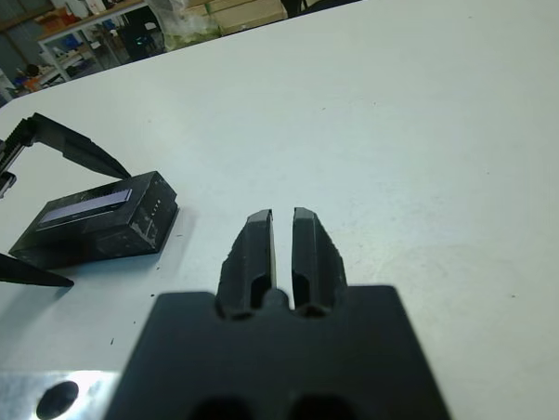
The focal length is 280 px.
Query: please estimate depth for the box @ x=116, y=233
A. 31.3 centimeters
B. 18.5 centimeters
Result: B
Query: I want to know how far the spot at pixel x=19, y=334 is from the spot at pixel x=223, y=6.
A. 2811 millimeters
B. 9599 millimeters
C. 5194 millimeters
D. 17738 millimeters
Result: A
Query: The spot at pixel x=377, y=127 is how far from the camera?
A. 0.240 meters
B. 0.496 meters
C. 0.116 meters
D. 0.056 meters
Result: A
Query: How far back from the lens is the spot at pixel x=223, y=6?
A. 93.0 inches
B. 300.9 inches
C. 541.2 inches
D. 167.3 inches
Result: A
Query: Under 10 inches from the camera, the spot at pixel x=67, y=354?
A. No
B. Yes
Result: B
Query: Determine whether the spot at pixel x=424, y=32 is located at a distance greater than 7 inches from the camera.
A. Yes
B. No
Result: A
